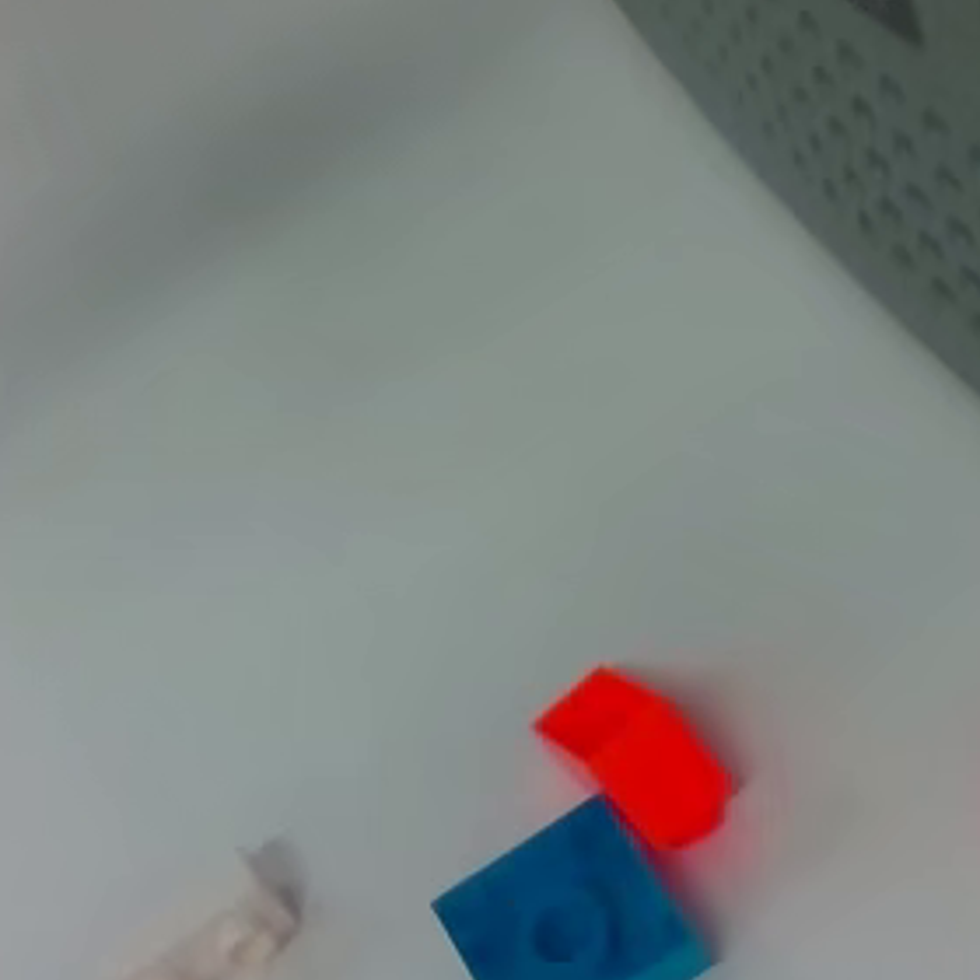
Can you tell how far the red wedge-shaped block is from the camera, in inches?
12.9 inches
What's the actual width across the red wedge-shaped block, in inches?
0.7 inches
